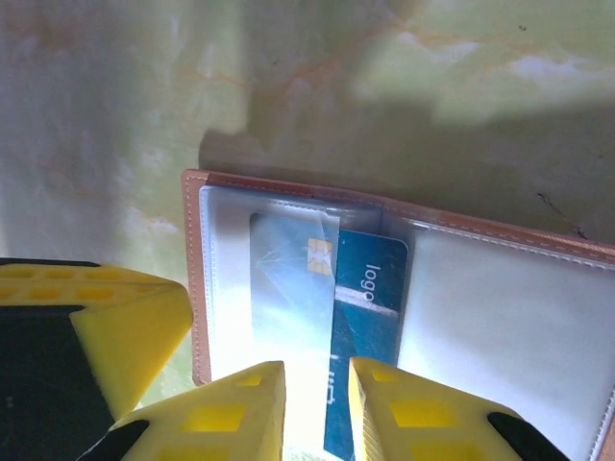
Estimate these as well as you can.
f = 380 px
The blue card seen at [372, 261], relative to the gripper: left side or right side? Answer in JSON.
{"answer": "right"}
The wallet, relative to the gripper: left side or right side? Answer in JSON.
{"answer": "right"}
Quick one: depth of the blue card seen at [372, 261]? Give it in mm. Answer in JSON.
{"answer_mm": 108}
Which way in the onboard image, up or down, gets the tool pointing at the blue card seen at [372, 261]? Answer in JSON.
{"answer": "up"}
